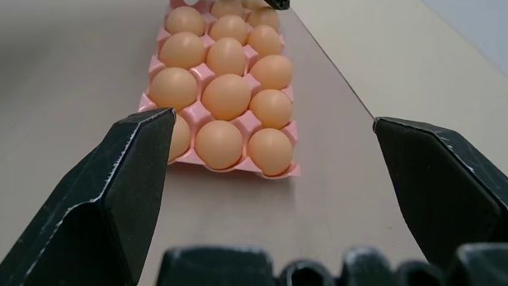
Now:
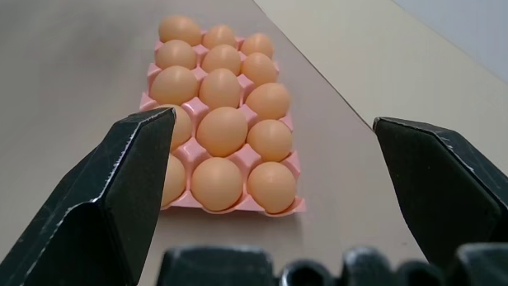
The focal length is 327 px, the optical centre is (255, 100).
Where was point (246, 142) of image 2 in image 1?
[249, 109]
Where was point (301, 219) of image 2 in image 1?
[295, 182]
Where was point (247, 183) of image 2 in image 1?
[247, 146]
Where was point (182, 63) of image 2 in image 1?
[191, 29]
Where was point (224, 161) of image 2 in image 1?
[227, 125]
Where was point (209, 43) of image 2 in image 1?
[217, 12]
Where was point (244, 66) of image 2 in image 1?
[250, 37]
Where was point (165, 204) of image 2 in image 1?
[170, 159]
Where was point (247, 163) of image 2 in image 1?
[248, 128]
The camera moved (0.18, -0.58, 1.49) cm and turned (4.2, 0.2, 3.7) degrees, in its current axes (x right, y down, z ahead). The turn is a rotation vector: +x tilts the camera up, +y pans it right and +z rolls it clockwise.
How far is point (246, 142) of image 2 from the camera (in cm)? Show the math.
Match in image 1: (249, 109)
Lens distortion: small
Corrected for the turn = (249, 109) rotated by (-4.2, -0.2, -3.7) degrees = (249, 133)
Parallax in y = 133 - 142 = -9 px, too small to triangulate
Depth ≈ 28.4 cm
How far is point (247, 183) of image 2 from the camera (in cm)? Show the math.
Match in image 1: (247, 146)
Lens distortion: small
Corrected for the turn = (247, 146) rotated by (-4.2, -0.2, -3.7) degrees = (250, 171)
Parallax in y = 171 - 183 = -12 px
Pixels from centre = 171 - 100 = 71 px
Depth = (focal length · move down - pixels from centre · move ahead) / parallax = (327 · (-0.58) - 71 · 1.49) / (-12) = (-189.66 - 105.79) / (-12) = -295.45 / (-12) = 24.6 cm
